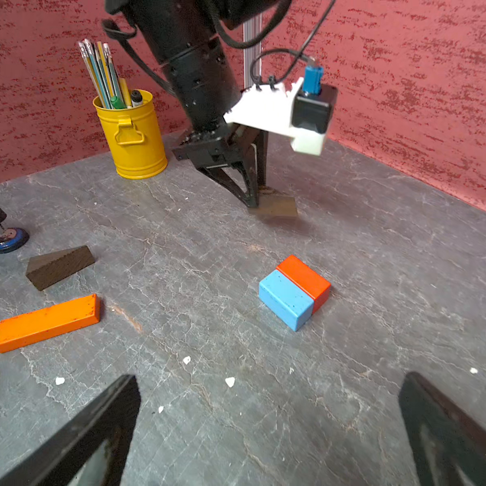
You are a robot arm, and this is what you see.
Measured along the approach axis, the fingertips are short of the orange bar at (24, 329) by 0.14 m.
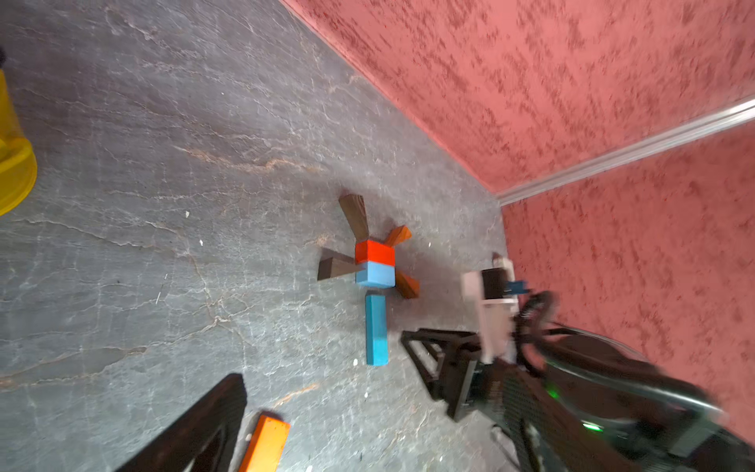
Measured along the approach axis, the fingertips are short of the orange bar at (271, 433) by 0.08 m.
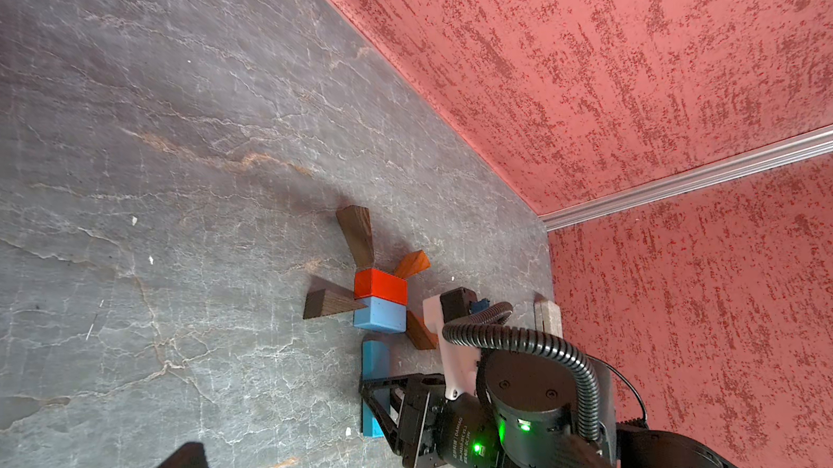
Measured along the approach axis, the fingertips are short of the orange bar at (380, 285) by 0.28 m.
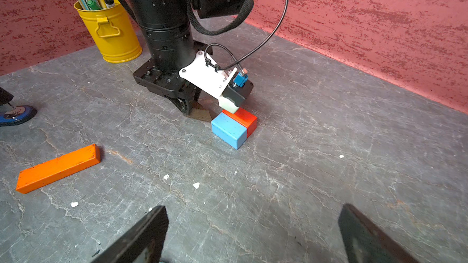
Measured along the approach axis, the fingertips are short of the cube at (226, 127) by 0.20 m.
